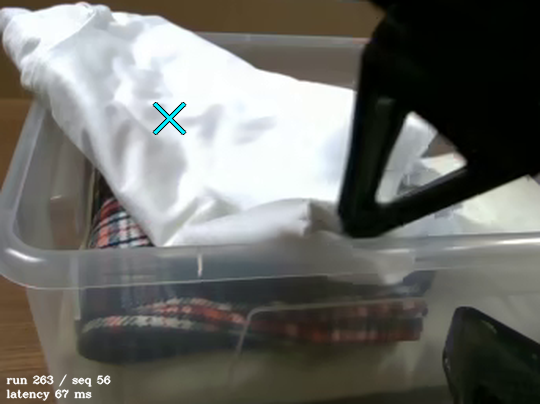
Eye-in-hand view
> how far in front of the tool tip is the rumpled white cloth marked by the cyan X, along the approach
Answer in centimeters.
approximately 18.4 centimetres
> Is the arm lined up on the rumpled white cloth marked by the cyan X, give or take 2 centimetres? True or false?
false
